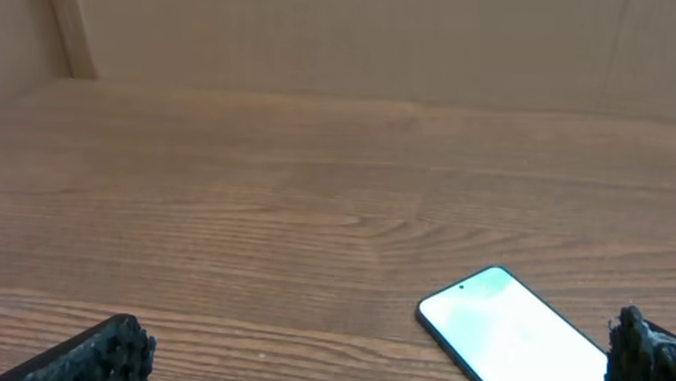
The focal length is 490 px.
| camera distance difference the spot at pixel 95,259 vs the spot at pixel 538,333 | 9.2 cm |
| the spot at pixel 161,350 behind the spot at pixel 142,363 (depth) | 20.8 cm |
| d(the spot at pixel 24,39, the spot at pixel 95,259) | 44.8 cm |
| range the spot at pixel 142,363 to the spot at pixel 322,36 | 54.9 cm |
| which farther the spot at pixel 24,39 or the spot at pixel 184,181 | the spot at pixel 24,39 |
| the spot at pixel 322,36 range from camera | 60.1 cm |
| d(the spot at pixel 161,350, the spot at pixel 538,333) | 22.8 cm |
